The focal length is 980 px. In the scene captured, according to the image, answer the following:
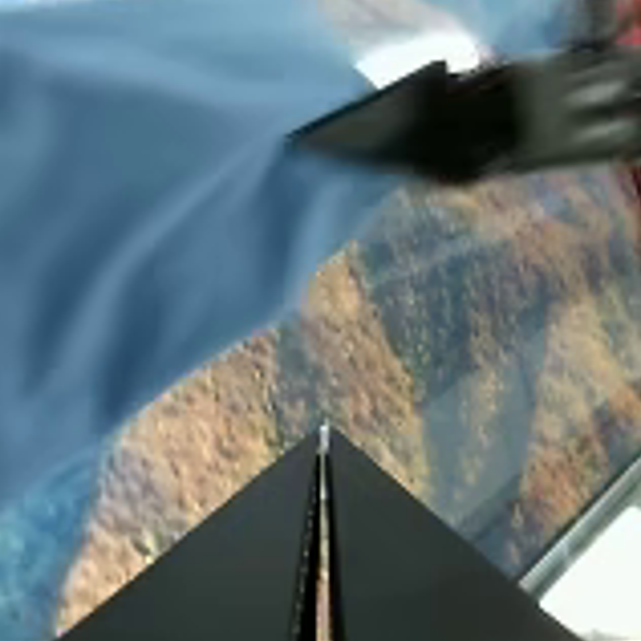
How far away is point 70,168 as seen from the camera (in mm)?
471

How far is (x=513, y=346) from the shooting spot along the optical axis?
0.703m

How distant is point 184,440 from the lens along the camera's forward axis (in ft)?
1.633

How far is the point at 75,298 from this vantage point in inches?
18.26

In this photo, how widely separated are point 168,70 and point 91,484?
0.725ft

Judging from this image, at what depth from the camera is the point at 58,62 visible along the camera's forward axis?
1.556ft

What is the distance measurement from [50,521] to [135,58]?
238 millimetres

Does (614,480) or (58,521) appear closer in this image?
(58,521)

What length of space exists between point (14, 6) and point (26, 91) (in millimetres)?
44

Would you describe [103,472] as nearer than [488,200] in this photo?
Yes

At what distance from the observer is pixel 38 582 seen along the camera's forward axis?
1.428 feet

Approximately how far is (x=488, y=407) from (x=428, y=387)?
0.213 feet

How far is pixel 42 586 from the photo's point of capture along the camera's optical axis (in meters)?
0.437

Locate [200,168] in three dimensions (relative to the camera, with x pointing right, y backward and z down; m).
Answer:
(-0.065, -0.526, -0.082)

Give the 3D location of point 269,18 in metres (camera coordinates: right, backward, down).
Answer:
(-0.030, -0.581, -0.181)

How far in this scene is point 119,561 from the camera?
464mm

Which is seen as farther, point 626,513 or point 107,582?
point 626,513

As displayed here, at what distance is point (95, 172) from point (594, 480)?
469mm

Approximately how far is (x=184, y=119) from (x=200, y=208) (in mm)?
49

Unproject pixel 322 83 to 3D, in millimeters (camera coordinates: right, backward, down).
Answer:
(1, -603, -147)

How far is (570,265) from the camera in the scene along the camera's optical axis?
30.29 inches
